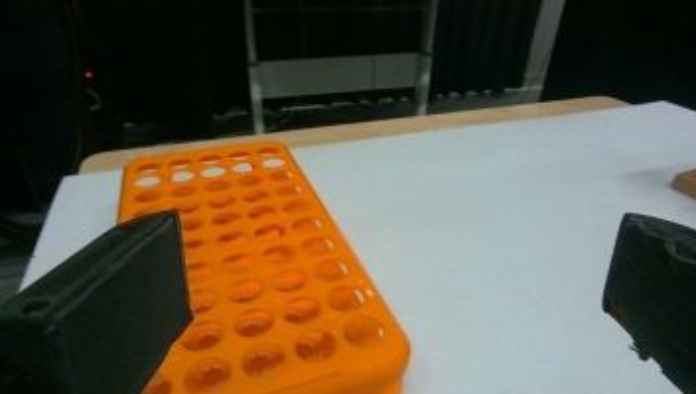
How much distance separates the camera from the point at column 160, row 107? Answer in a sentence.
The distance between the lens and the point at column 160, row 107 is 1786 mm.
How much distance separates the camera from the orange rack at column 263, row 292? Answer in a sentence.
The distance between the lens and the orange rack at column 263, row 292 is 213 mm.
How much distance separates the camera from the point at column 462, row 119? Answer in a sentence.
The distance between the lens and the point at column 462, row 119 is 615 mm.
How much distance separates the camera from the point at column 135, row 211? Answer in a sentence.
The distance between the lens and the point at column 135, row 211 is 274 mm.
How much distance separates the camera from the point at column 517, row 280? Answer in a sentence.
The distance between the lens and the point at column 517, row 280 is 293 mm.
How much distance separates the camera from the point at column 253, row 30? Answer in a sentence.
The distance between the lens and the point at column 253, row 30 is 1598 mm.
